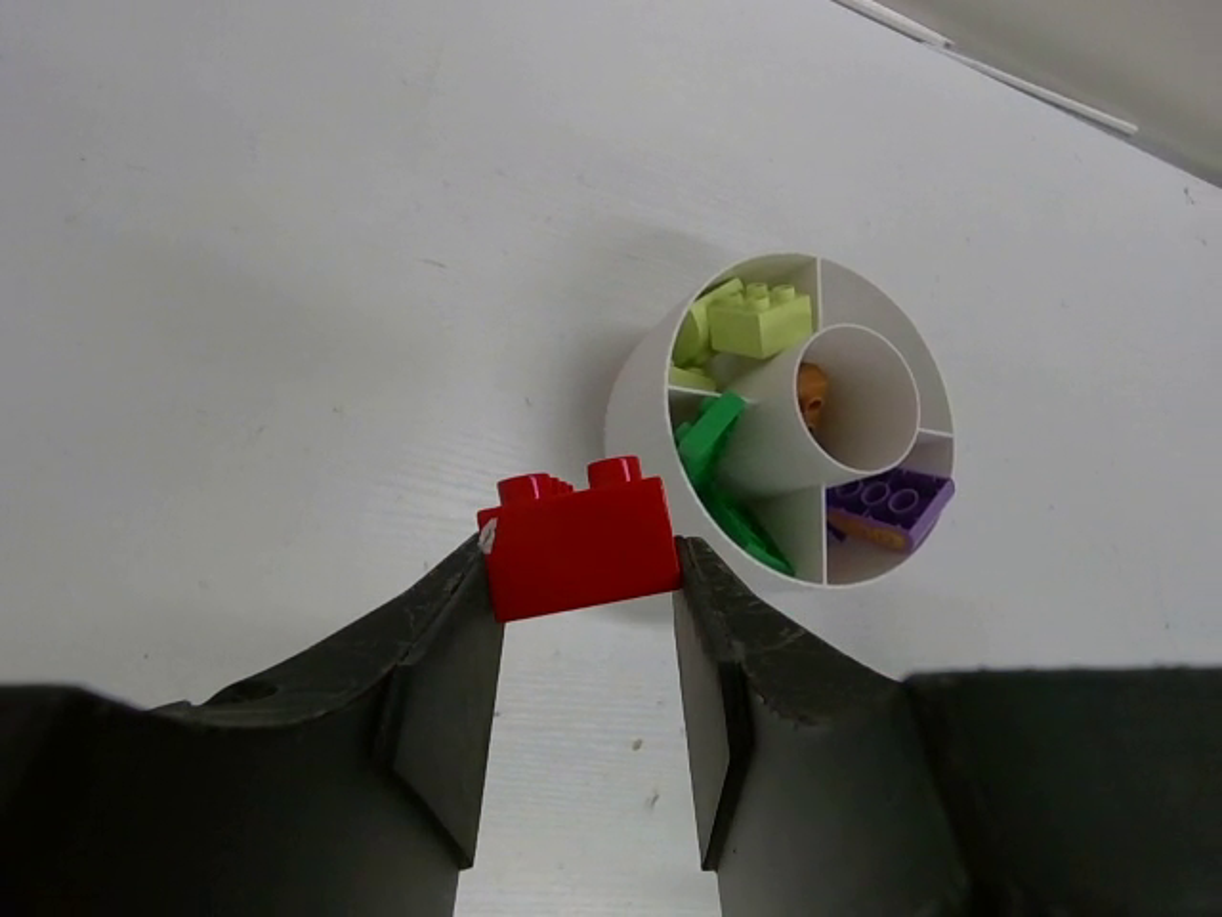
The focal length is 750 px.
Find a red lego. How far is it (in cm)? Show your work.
Position in the image: (566, 549)
Edges: (486, 555), (668, 519)
Apparent span = √((668 - 486)² + (555 - 519)²) = 186 px
Real span ≈ 3.1 cm
Depth = focal length · real span / apparent span = 750 · 3.1 / 186 = 12.5 cm
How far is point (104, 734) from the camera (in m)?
0.04
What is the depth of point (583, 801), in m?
0.34
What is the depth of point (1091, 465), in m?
0.52
